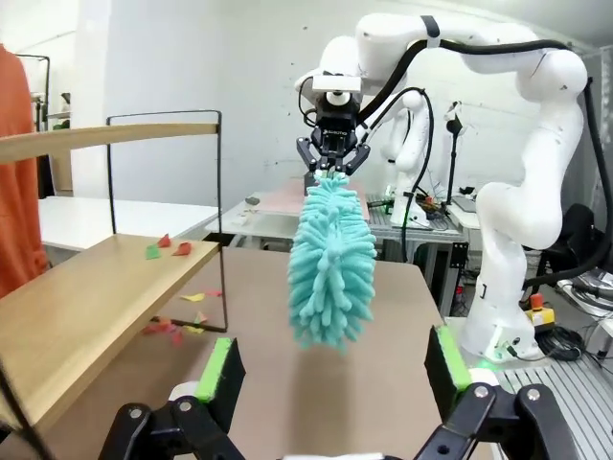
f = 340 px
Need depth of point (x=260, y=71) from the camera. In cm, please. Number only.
297.7

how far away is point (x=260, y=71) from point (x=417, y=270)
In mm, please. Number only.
2849

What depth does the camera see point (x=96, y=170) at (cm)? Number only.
164.9

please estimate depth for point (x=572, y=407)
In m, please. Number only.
0.524

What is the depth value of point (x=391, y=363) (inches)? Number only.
19.9

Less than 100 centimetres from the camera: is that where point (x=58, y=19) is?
No.

